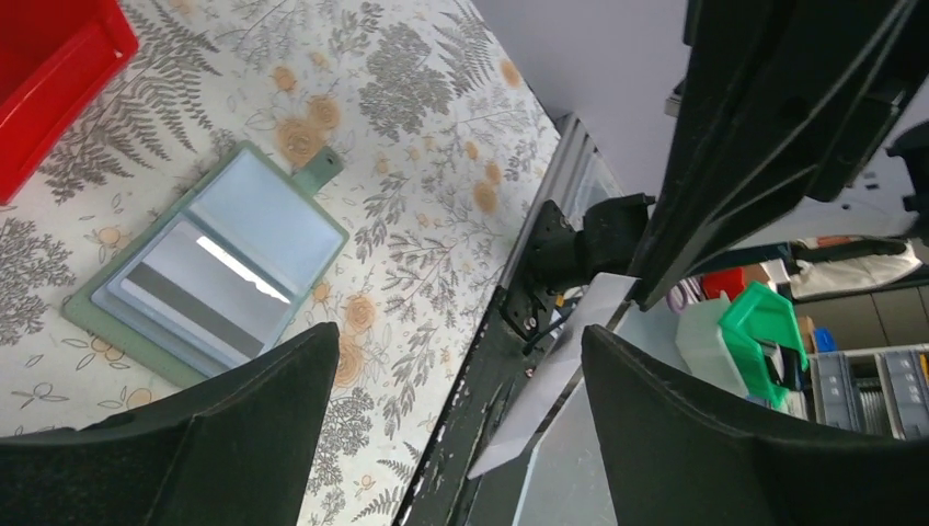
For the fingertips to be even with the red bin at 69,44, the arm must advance 0.155 m.
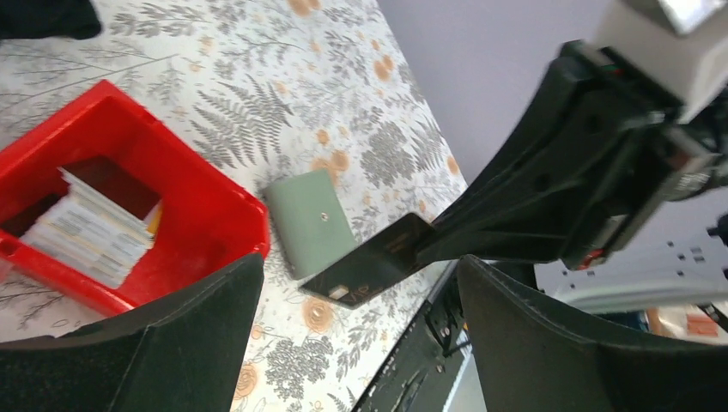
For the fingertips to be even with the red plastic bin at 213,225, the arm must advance 0.116 m.
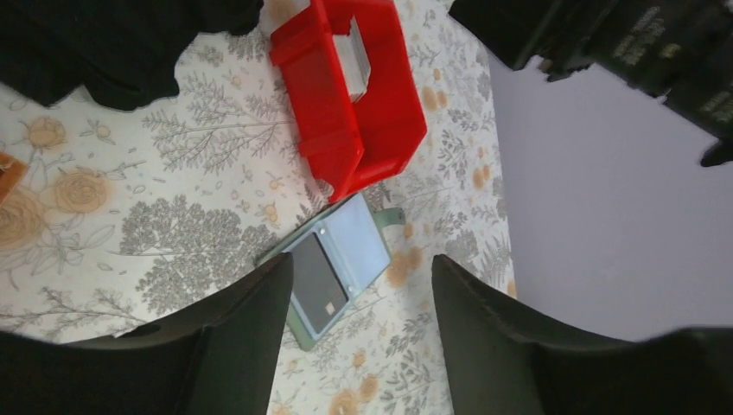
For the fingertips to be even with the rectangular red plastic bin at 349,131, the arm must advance 0.172 m.
